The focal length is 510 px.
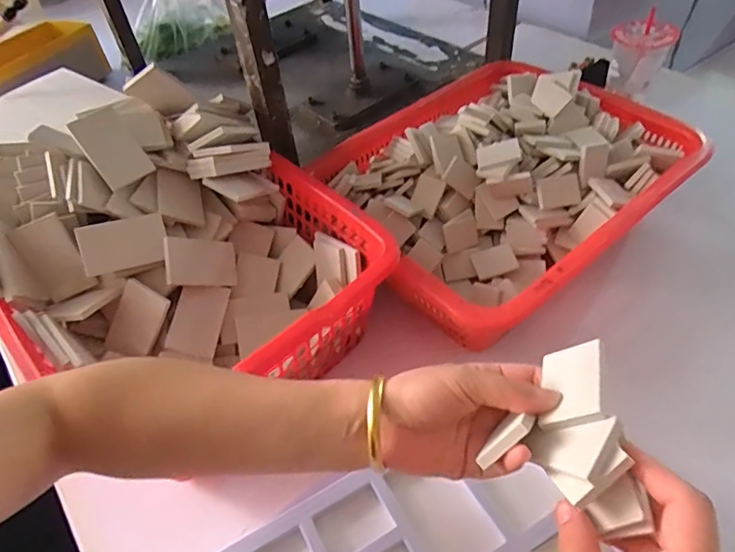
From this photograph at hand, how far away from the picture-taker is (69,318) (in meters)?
0.532

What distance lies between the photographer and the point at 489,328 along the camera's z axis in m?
0.503

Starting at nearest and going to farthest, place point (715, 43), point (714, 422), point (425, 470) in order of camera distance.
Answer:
point (425, 470) → point (714, 422) → point (715, 43)

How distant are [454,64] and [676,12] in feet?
2.553

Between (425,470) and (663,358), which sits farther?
(663,358)

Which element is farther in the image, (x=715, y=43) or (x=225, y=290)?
(x=715, y=43)

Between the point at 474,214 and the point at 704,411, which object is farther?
the point at 474,214

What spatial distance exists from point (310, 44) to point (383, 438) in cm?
94.6

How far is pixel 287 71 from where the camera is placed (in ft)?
3.352

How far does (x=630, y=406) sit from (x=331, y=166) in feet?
1.557

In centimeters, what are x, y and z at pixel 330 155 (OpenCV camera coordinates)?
(-5.2, -16.8, 71.5)

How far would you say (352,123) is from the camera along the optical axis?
88.0cm

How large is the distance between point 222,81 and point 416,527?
94.2 cm

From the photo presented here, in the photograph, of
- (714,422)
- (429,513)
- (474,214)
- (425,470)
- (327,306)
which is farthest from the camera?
(474,214)

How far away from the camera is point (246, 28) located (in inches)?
22.68

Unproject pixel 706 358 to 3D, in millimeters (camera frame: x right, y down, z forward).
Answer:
(404, 99, 622)

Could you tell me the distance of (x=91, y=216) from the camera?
575mm

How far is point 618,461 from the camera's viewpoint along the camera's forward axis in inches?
10.59

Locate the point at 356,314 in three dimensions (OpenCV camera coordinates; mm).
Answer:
(-13, 43, 582)

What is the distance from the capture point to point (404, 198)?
71.2 centimetres

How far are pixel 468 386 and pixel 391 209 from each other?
389 millimetres

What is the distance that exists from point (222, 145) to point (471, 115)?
0.339 metres

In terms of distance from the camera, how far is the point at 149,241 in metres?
0.603
